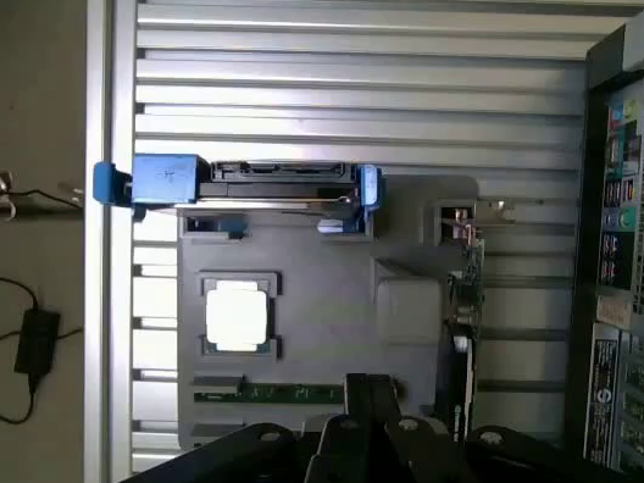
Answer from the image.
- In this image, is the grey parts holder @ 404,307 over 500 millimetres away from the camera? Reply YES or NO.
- NO
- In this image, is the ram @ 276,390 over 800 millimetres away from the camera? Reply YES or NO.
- NO
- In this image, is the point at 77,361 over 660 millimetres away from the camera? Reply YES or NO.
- YES
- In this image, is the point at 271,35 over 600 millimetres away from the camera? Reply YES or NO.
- NO
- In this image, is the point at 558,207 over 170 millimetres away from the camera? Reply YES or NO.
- YES
